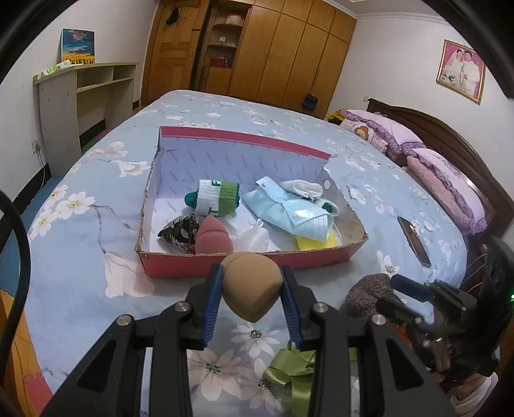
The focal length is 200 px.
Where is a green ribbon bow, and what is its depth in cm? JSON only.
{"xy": [292, 372], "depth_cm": 12.5}
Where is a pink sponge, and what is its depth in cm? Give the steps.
Location: (212, 239)
Edges: (196, 234), (228, 234)
Span in the image = 228 - 196 = 32 px
Real span ≈ 3.2 cm
Depth = focal length × real span / span in the image = 200 × 3.2 / 32 = 20.0 cm
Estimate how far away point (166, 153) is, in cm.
24.8
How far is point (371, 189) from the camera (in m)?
0.519
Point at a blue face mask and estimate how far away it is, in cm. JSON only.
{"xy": [289, 212], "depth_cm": 24.8}
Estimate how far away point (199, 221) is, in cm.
23.2
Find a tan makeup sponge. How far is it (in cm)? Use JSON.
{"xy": [252, 287], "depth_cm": 10.2}
